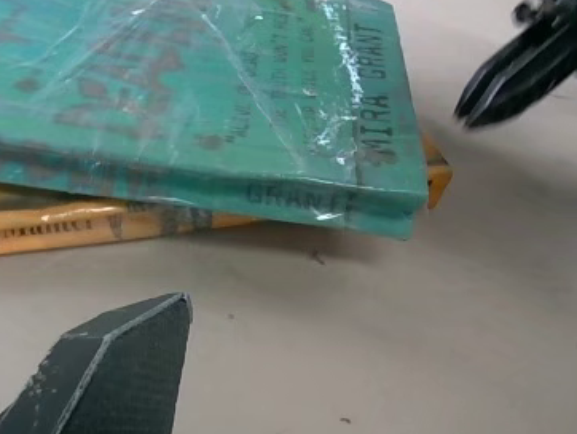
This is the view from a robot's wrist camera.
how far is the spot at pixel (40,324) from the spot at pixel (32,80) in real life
9 cm
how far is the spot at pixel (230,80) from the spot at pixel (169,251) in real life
7 cm
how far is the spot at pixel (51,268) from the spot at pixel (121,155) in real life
5 cm
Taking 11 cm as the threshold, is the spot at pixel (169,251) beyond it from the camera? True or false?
true
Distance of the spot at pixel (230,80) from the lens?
26 cm
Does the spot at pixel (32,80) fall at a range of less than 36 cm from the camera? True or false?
true
